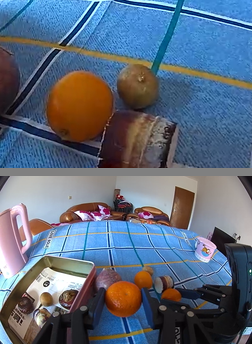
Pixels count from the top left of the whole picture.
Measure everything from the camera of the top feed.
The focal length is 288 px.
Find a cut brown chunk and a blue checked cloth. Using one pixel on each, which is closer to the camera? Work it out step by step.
Cut brown chunk: pixel (138, 142), depth ≈ 12.1 cm
Blue checked cloth: pixel (248, 33), depth ≈ 21.6 cm
Compare the depths: 12.1 < 21.6
Closer to the camera: cut brown chunk
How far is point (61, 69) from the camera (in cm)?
20.3
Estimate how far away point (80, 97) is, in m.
0.145
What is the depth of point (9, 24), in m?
0.261
